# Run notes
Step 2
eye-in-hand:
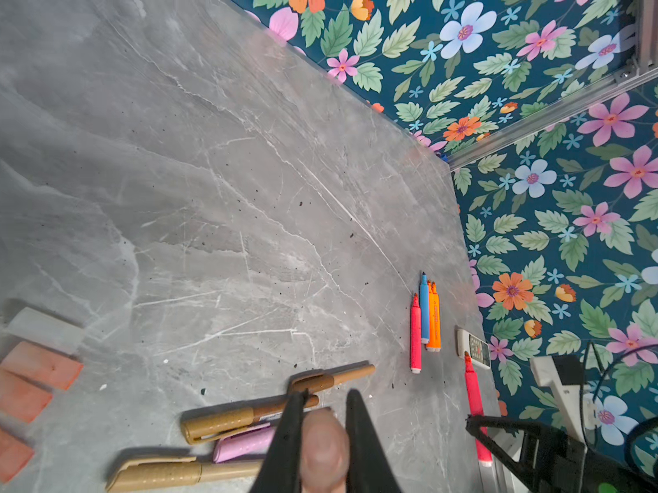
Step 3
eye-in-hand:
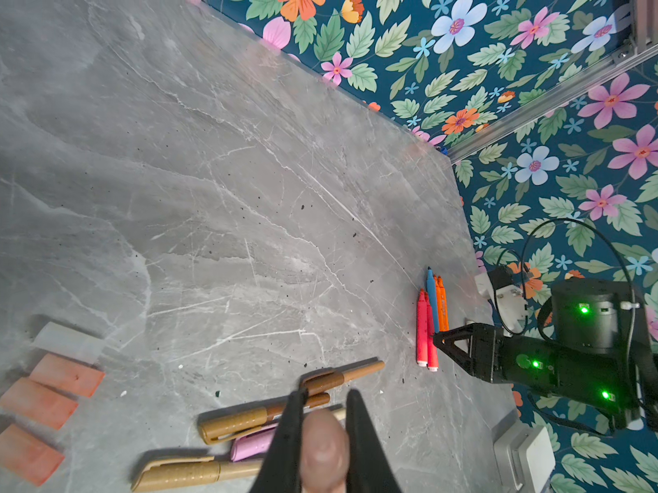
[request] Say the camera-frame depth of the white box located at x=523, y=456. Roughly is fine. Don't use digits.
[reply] forty-eight centimetres
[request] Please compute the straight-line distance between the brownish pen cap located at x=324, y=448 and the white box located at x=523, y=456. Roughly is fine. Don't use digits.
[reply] sixty-one centimetres
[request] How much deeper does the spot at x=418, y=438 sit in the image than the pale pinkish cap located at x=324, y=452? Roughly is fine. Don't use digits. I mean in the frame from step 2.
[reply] thirty-four centimetres
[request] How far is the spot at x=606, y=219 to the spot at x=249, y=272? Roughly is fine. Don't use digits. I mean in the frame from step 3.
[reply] seventy-four centimetres
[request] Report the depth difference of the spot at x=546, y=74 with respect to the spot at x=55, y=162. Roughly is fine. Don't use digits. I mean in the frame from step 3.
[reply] thirty-nine centimetres
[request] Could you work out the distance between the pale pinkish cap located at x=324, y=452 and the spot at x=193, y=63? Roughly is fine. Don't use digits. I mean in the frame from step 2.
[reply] thirty-six centimetres
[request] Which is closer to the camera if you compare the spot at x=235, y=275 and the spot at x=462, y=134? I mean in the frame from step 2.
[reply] the spot at x=235, y=275
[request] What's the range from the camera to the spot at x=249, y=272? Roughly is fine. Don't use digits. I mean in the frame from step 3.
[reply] twenty-nine centimetres
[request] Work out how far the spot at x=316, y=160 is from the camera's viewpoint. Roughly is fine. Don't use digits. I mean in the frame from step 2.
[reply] forty centimetres
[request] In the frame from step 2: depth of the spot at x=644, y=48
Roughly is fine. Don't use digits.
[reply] fifty centimetres
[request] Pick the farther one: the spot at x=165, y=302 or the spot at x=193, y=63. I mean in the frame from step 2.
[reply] the spot at x=193, y=63
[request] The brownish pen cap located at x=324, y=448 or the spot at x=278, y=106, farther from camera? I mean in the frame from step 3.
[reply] the spot at x=278, y=106
